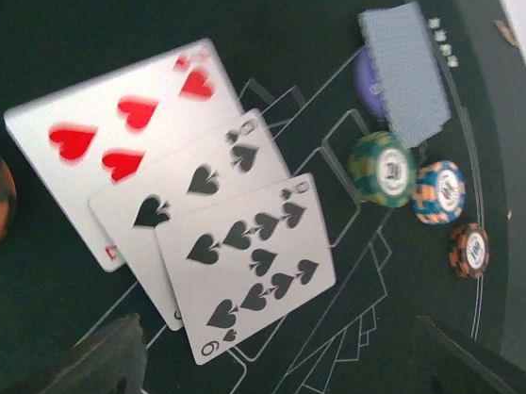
If the image were mistakenly rotated a full 360 degrees, which side of centre would the face-down card at column 402, row 71 land on, left or right?
right
If I add a logo on one half, which half keeps it off the purple button at column 367, row 83, right or left?
left
